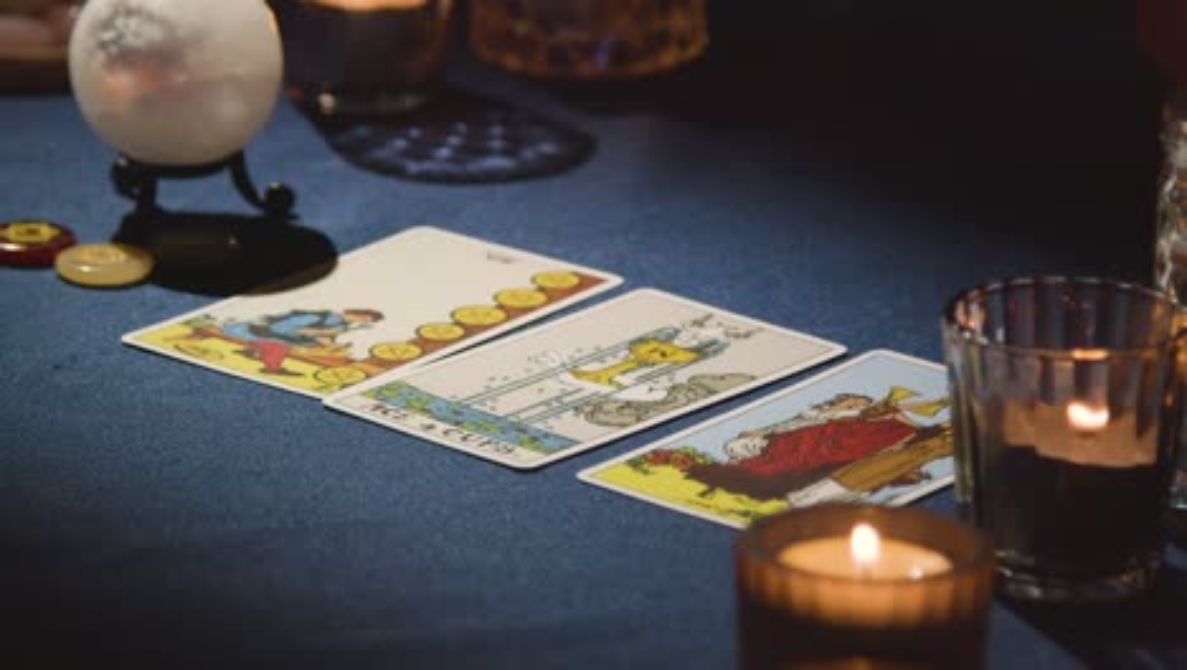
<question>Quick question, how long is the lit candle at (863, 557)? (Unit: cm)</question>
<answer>3.5 cm or so.</answer>
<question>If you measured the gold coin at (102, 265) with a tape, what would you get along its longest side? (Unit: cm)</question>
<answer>Estimated 2.7 cm.</answer>
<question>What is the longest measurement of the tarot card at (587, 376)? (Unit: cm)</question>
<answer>My estimate is 13.2 cm.</answer>
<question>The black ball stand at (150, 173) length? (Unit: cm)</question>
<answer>It's 5.3 cm long.</answer>
